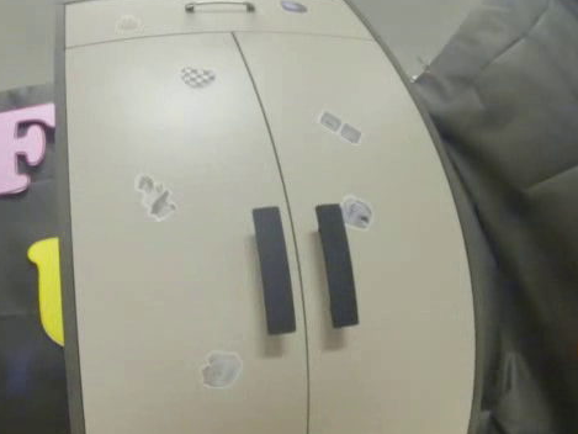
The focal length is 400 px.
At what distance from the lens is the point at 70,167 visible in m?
0.44

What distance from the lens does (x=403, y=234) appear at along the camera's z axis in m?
0.50

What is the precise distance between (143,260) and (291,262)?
6.75 inches

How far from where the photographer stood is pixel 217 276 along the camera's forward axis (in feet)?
1.43

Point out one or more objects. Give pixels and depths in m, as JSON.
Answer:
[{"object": "tall pale grey shoe cabinet", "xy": [265, 197], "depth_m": 0.485}]

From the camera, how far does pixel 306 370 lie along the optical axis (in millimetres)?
427

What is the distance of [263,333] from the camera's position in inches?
16.88

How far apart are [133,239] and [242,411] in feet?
0.85

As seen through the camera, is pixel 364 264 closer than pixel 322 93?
Yes

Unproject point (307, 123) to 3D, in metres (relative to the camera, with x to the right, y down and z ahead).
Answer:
(0.034, -0.142, 0.536)

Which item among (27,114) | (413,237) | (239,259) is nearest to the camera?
(239,259)

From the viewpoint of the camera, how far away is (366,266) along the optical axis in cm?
47.6

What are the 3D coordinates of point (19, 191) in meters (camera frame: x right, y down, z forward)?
(-0.704, -0.101, 0.870)

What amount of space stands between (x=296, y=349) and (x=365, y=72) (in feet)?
1.57

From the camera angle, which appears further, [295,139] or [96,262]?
[295,139]

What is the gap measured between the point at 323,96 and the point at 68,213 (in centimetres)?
40.2

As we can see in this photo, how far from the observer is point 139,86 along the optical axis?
1.659 ft

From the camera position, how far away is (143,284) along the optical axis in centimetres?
41.2
